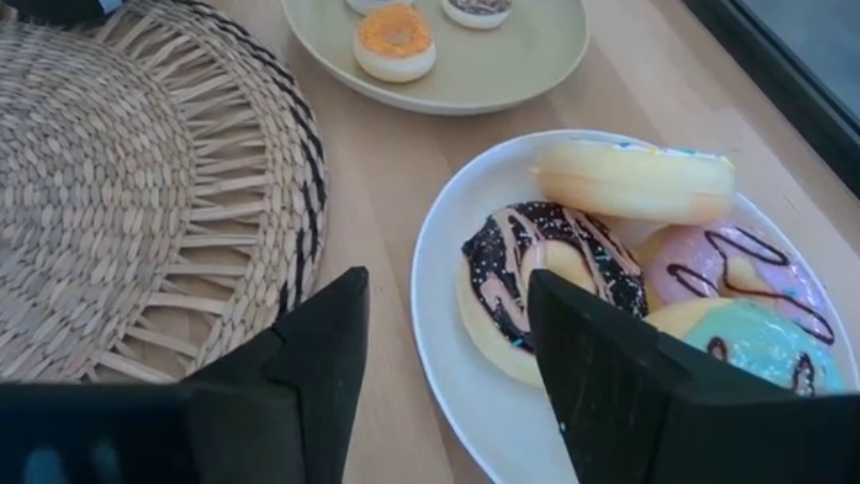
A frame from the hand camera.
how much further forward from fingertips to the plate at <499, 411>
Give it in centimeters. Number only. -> 5.5
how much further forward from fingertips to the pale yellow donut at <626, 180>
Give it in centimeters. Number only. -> 8.6
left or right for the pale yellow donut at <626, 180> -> right
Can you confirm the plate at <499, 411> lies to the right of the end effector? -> Yes
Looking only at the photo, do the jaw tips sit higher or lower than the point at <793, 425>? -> Higher
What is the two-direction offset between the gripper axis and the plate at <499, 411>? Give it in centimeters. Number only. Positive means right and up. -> (2.7, -8.3)
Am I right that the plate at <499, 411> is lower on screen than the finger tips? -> Yes
